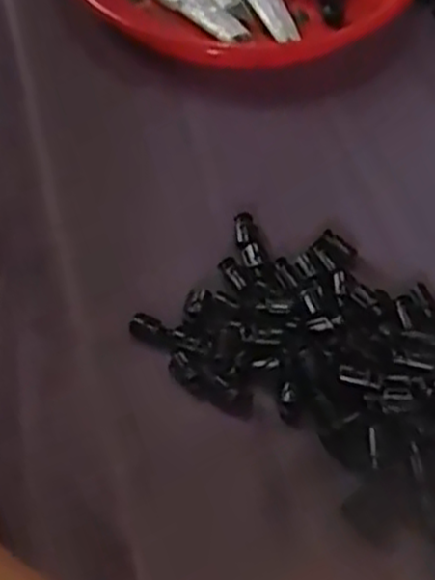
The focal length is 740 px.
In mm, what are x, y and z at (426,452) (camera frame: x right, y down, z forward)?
(92, 71, 337)

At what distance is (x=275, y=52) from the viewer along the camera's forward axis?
46.0cm

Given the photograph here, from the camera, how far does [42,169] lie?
1.443 feet

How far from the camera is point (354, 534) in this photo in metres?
0.321

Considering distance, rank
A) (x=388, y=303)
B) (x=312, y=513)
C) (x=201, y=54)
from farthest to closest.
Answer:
(x=201, y=54) > (x=388, y=303) > (x=312, y=513)

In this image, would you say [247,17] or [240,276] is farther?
[247,17]

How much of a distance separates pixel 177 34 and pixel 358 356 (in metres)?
0.251

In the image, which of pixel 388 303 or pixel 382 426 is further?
pixel 388 303

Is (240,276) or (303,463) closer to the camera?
(303,463)

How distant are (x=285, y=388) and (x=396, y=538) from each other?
7.8 centimetres

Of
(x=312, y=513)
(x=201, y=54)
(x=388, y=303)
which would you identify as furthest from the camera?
(x=201, y=54)

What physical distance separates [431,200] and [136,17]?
22.8 cm

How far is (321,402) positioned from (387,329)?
5.0 centimetres

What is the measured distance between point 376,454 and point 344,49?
0.271 metres

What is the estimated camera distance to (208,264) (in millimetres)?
391

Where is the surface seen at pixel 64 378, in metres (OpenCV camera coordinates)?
(-0.075, 0.043, 0.361)

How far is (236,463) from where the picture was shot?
1.086ft

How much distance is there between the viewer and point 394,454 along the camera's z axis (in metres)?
0.336

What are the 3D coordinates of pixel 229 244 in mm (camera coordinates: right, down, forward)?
(6, -24, 398)

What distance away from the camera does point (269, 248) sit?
397 millimetres

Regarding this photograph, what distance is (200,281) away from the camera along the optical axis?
0.384 meters

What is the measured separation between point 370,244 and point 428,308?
0.154 feet

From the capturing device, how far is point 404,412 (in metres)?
0.344
